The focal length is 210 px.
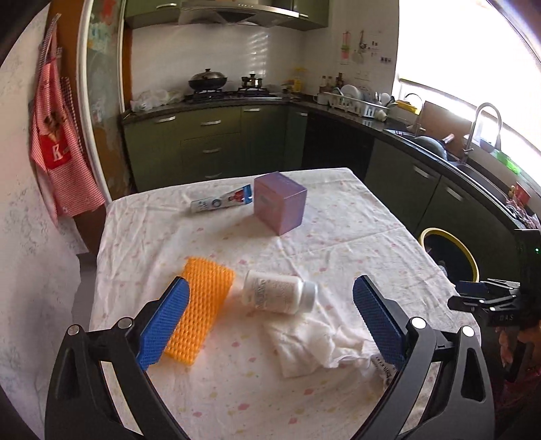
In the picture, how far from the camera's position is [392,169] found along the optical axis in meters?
0.861

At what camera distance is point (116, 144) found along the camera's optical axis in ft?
3.225

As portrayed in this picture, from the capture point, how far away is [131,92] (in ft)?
4.086

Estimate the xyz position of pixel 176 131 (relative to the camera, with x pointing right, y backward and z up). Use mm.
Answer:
(-647, -1262, 646)

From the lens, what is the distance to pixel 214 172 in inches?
62.70

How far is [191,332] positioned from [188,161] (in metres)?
1.471

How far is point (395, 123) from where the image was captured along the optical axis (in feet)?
3.782

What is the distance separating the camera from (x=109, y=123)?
829mm

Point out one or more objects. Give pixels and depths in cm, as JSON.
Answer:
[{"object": "white pill bottle", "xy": [278, 296], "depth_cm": 22.1}, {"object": "crumpled white tissue", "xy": [314, 345], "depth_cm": 19.5}, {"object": "orange spiky mat", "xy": [200, 311], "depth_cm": 21.3}, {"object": "purple box", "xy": [280, 206], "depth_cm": 32.1}, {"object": "toothpaste tube", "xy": [221, 201], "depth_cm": 39.2}]

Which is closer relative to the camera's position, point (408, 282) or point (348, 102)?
point (408, 282)

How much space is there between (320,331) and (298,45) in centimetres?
245.0

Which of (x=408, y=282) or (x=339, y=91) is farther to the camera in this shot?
(x=339, y=91)

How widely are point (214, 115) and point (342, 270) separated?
1.410 metres

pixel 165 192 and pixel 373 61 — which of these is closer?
pixel 165 192

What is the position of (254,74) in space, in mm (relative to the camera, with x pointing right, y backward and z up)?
(-124, -1452, 1275)

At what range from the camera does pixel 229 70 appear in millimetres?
1541

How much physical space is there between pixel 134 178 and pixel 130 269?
1.403 metres

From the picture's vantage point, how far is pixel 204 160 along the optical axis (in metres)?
1.491
